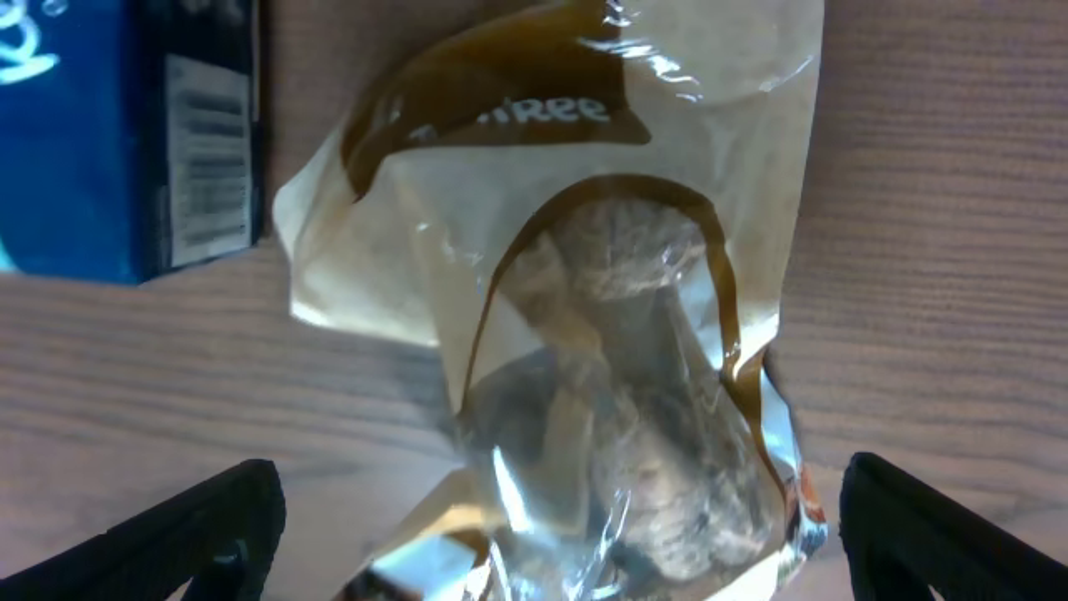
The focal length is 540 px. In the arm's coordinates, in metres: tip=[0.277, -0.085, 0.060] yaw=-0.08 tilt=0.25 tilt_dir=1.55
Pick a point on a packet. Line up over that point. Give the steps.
Packet: at (618, 334)
Going straight down, the gripper lands at: (534, 471)
Offset right in the image ~ 0.016 m
Offset up in the image ~ 0.022 m
Image right, in the arm's axes = (cos(yaw), sin(yaw)) = (cos(-0.08), sin(-0.08)) = (0.997, -0.080)
Image up, in the arm's axes = (-sin(yaw), cos(yaw)) = (0.080, 0.997)
Move = offset right * image right + offset up * image up = 0.016 * (0.997, -0.080) + 0.022 * (0.080, 0.997) = (0.018, 0.021) m
Target = tip + move = (0.277, -0.085) + (0.018, 0.021) = (0.295, -0.064) m
Length of the move = sqrt(0.018**2 + 0.021**2) = 0.028 m
Already lined up (within 0.02 m)? 0.028 >= 0.02, so no
